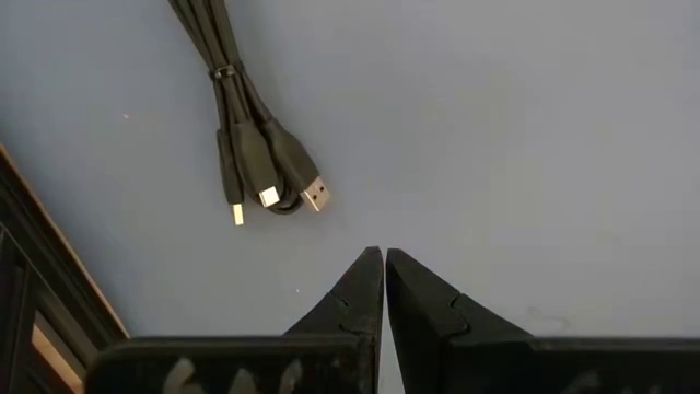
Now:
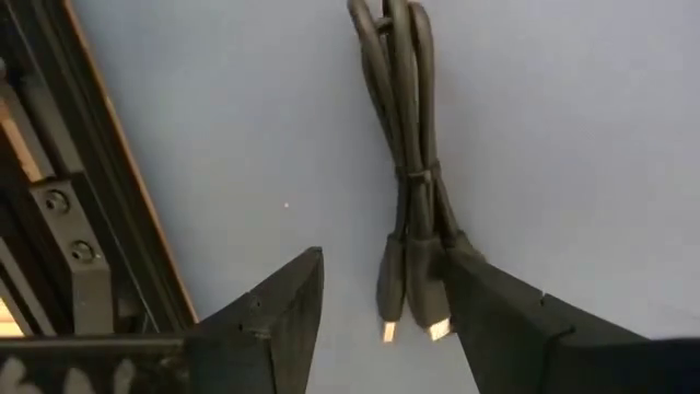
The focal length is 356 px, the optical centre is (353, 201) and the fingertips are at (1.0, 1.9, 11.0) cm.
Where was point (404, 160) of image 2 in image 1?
[212, 61]
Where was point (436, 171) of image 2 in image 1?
[240, 68]
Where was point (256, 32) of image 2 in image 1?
out of view
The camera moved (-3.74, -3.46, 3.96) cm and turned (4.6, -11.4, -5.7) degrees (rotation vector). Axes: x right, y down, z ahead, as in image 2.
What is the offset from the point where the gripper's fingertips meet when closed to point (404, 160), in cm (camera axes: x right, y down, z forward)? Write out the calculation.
Match in image 1: (212, 61)
Lens distortion: small
With the camera's turn undone = (212, 61) rotated by (-4.6, 11.4, 5.7) degrees = (303, 90)
Shift in x = 303 − 404 = -101 px
Pixels from centre = 303 − 353 = -50 px
Depth = (focal length × move right − pixels from centre × move ahead) ÷ shift = (356 × (-3.74) − (-50) × 3.96) ÷ (-101) = (-1331.44 − (-198)) ÷ (-101) = -1133.44 ÷ (-101) = 11.2 cm
Right of the camera = (x − centre x) × depth ÷ focal length = (404 − 353) × 11.2 ÷ 356 = 1.6 cm
Down from the camera = (y − centre y) × depth ÷ focal length = (160 − 201) × 11.2 ÷ 356 = -1.3 cm
Offset = (right, down, depth) − fingertips = (1.6, -1.3, 11.2) − (1.0, 1.9, 11.0) = (0.6, -3.2, 0.2) cm
Would closing now pinch that exact spot? no
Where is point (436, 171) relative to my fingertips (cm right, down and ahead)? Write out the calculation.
Match in image 1: (240, 68)
Lens distortion: small
With the camera's turn undone = (240, 68) rotated by (-4.6, 11.4, 5.7) degrees = (327, 98)
Shift in x = 327 − 436 = -109 px
Pixels from centre = 327 − 353 = -26 px
Depth = (focal length × move right − pixels from centre × move ahead) ÷ shift = (356 × (-3.74) − (-26) × 3.96) ÷ (-109) = (-1331.44 − (-102.96)) ÷ (-109) = -1228.48 ÷ (-109) = 11.3 cm
Right of the camera = (x − centre x) × depth ÷ focal length = (436 − 353) × 11.3 ÷ 356 = 2.6 cm
Down from the camera = (y − centre y) × depth ÷ focal length = (171 − 201) × 11.3 ÷ 356 = -1.0 cm
Offset = (right, down, depth) − fingertips = (2.6, -1.0, 11.3) − (1.0, 1.9, 11.0) = (1.6, -2.9, 0.3) cm
Would closing now pinch that exact spot? no
